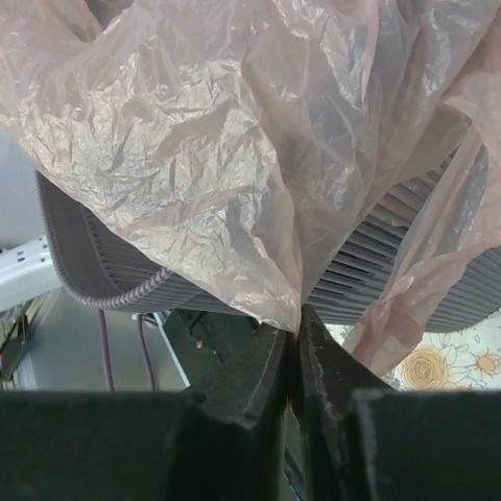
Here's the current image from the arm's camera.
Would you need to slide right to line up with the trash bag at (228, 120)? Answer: No.
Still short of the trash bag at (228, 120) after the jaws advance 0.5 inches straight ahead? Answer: Yes.
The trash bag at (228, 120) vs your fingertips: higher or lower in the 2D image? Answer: Higher.
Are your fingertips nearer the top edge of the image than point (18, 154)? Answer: No.
